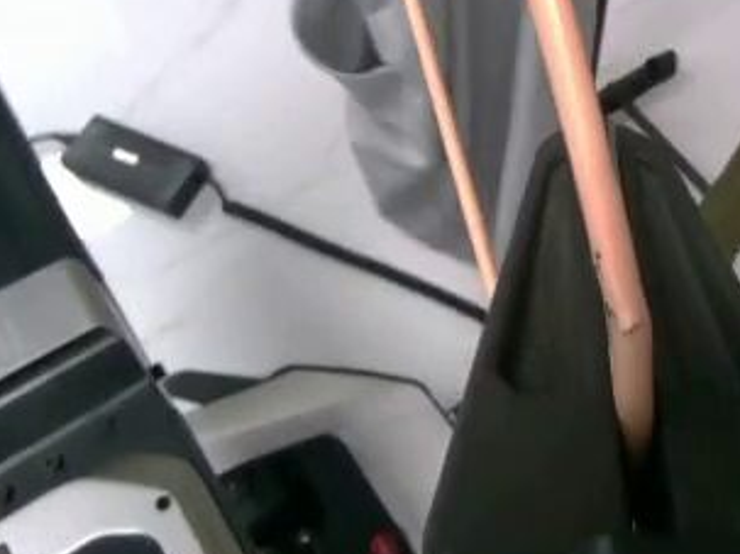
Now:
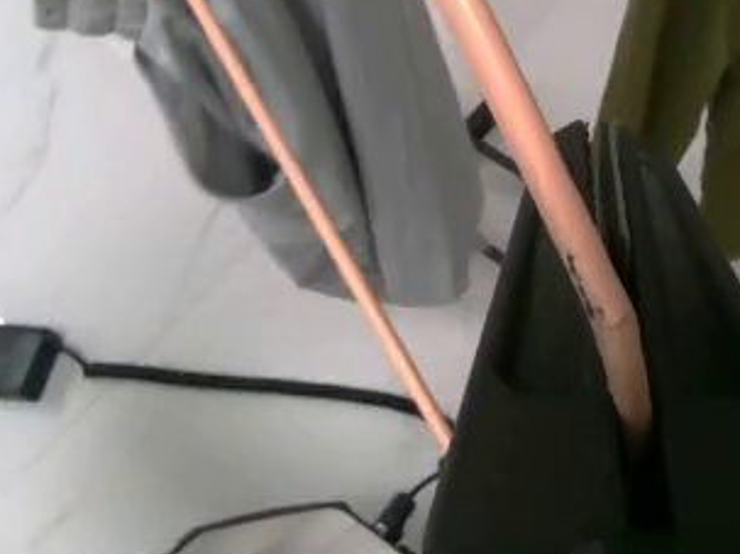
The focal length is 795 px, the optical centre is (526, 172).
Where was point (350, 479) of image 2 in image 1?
[429, 365]
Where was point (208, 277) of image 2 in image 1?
[349, 155]
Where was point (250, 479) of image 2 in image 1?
[340, 344]
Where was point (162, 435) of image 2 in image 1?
[275, 282]
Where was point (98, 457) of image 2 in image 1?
[217, 284]
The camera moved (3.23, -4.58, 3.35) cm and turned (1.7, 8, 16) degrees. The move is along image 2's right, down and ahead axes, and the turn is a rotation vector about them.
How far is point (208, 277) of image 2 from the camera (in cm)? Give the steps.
Match in image 1: (349, 155)
Lens distortion: small
Corrected for the turn = (349, 155) rotated by (-1.7, -8, -16) degrees = (235, 246)
Shift in y = 246 - 277 = -31 px
Pixels from centre = 246 - 172 = 74 px
Depth = (focal length · move down - pixels from centre · move ahead) / shift = (795 · (-4.58) - 74 · 3.35) / (-31) = (-3641.1 - 247.9) / (-31) = -3889 / (-31) = 125.5 cm
